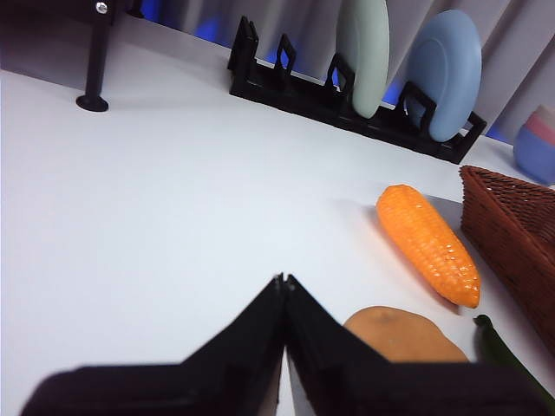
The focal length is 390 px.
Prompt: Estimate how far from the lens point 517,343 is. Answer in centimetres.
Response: Looks like 33 centimetres.

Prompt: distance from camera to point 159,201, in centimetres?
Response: It's about 31 centimetres away.

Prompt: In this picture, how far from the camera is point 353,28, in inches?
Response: Point 353,28 sits about 21 inches away.

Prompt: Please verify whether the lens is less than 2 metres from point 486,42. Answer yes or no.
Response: yes

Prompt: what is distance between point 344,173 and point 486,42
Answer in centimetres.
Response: 55 centimetres

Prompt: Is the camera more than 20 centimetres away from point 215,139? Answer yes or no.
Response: yes

